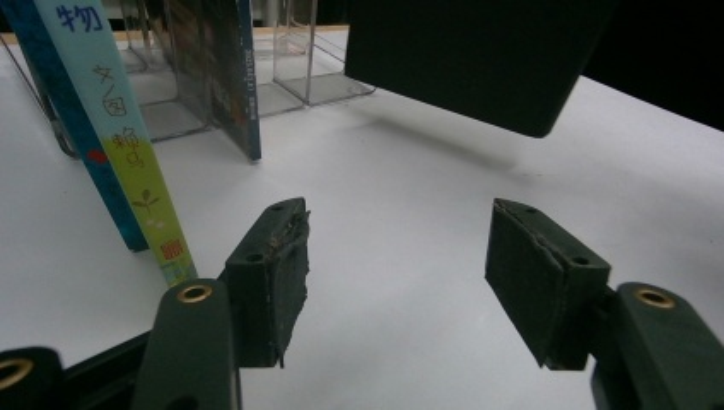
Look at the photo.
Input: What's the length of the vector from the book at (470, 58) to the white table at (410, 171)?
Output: The Euclidean distance from the book at (470, 58) to the white table at (410, 171) measures 8.1 centimeters.
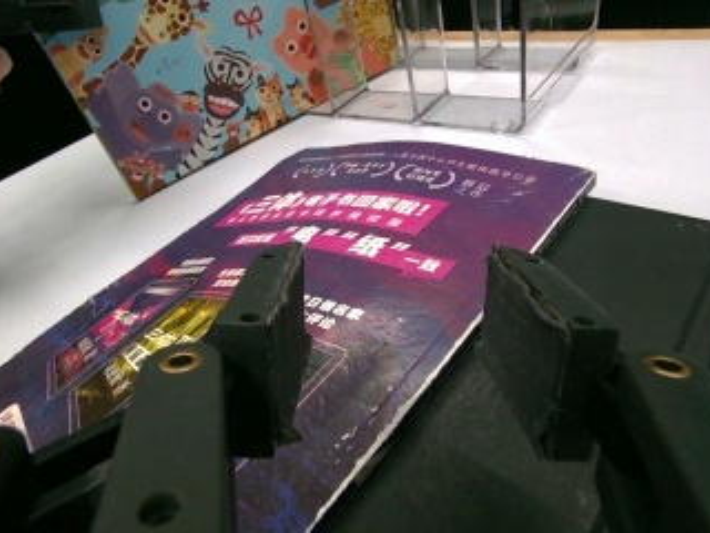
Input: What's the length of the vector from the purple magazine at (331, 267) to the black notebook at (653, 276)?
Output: The Euclidean distance from the purple magazine at (331, 267) to the black notebook at (653, 276) measures 10.6 centimeters.
